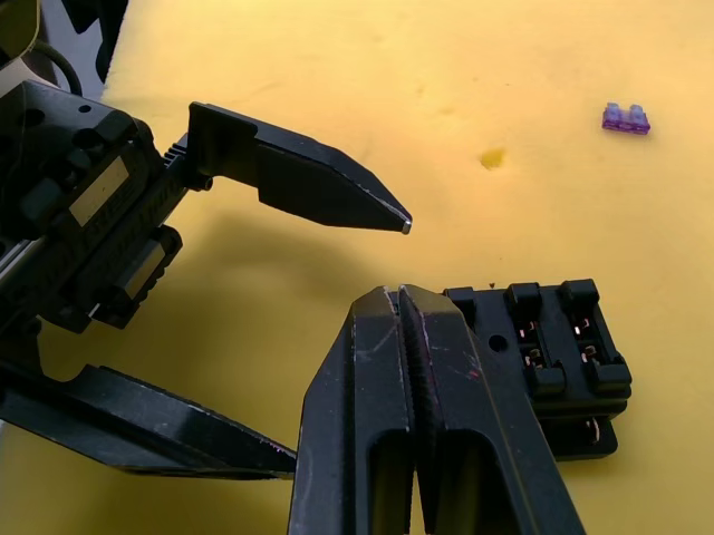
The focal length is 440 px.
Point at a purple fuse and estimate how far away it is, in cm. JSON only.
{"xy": [616, 119], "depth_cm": 19.3}
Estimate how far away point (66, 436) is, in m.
0.09
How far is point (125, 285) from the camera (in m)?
0.13
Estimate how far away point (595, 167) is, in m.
0.18
